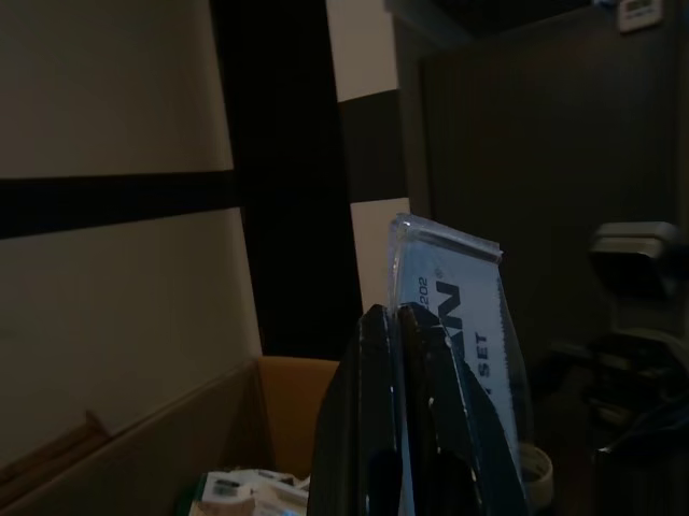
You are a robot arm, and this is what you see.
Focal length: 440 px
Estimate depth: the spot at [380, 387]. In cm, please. Roughly 7.6 cm from the viewpoint.
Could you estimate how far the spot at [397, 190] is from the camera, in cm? That's 92.1 cm.
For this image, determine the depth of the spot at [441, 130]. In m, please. 0.913 m or so.
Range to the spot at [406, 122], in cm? It's 90.3 cm away.
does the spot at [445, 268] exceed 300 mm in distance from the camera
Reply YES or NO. NO.
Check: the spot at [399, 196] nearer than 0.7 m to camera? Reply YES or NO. NO.
